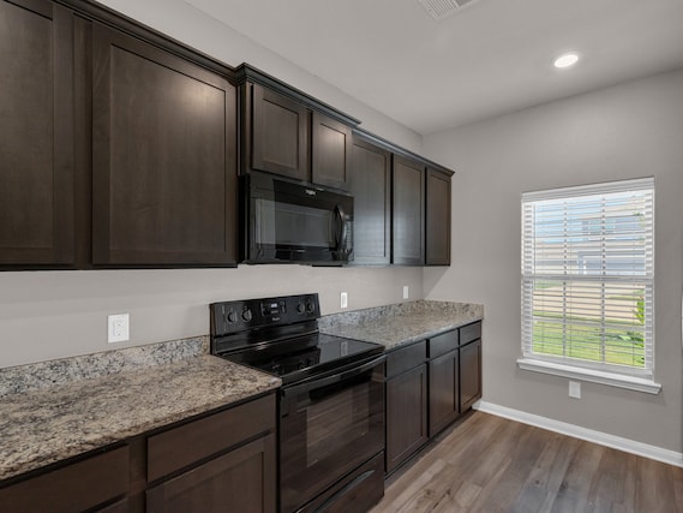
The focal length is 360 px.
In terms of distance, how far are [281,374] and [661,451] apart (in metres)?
2.87

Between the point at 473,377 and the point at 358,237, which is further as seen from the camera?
the point at 473,377

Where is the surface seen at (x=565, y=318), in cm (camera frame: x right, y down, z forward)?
(190, 53, 298)

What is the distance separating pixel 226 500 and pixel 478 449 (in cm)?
208

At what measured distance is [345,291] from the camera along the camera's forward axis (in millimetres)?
2931

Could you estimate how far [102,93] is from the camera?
1404mm

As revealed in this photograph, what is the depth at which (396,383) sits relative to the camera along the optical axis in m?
2.35

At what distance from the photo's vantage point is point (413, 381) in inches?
98.7

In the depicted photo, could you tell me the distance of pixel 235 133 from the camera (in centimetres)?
182

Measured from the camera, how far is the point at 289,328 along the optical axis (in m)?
2.37

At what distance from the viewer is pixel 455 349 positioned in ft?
9.82

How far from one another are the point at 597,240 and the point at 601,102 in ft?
3.56

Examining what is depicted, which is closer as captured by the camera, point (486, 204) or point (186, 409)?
point (186, 409)

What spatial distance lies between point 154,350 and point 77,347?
30 centimetres

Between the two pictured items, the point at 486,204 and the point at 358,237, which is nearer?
the point at 358,237

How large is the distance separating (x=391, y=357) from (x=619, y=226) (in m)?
2.07

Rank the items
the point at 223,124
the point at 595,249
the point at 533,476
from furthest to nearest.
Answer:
the point at 595,249 > the point at 533,476 > the point at 223,124

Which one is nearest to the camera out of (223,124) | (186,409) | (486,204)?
(186,409)

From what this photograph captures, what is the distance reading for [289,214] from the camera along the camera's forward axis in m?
1.98

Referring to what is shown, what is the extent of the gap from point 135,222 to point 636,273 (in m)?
3.28

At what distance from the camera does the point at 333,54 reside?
242 cm

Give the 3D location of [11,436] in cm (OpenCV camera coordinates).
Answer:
(-96, 52, 109)

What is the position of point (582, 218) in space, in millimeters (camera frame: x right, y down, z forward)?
(1983, -315, 2882)
